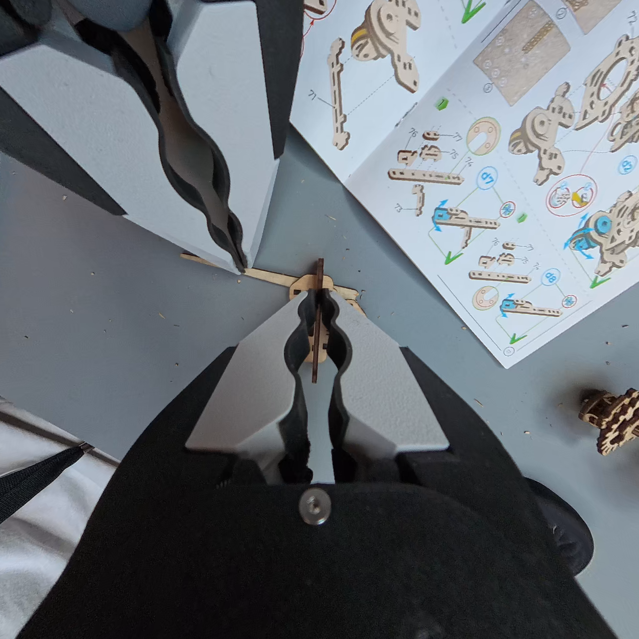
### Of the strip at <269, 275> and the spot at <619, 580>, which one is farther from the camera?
spot at <619, 580>

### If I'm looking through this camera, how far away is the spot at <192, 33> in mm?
67

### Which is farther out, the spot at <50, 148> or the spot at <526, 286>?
spot at <526, 286>

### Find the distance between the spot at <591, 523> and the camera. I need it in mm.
220

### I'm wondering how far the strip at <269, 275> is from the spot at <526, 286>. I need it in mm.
147

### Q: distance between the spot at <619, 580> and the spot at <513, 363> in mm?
269

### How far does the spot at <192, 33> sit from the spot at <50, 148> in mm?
48

